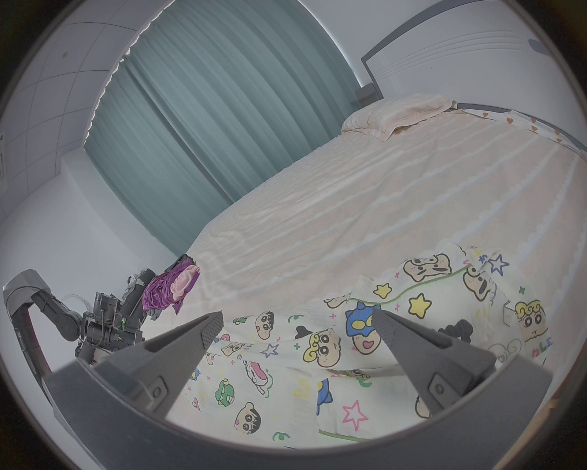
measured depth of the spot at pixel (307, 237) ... 35.3 cm.
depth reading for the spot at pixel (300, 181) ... 68.2 cm.
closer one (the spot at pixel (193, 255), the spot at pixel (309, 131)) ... The spot at pixel (193, 255).
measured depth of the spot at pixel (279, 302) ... 26.1 cm.
